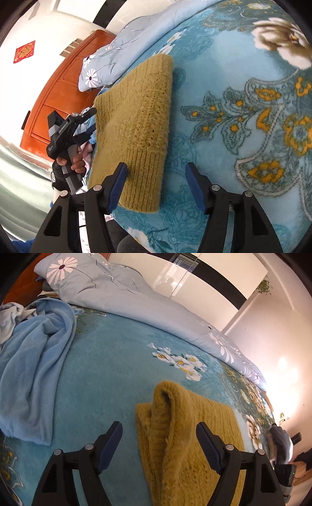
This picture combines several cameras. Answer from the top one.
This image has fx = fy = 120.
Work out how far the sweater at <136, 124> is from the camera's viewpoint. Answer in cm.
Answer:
14.8 centimeters
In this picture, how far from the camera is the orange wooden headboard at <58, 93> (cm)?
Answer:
76.0 centimeters
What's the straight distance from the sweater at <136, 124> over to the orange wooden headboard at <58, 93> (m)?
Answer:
1.093 meters
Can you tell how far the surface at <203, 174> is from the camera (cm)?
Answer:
10.7 centimeters
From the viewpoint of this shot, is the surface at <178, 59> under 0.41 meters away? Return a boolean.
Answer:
true
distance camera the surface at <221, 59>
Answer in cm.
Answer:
13.3 centimeters
